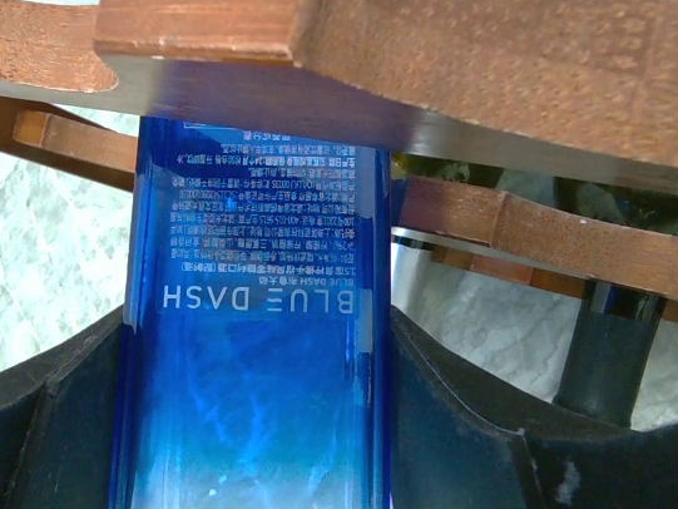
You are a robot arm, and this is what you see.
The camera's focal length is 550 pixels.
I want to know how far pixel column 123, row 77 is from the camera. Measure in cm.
6.6
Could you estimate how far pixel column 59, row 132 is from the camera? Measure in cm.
23.0
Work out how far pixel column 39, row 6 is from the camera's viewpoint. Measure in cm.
9.1
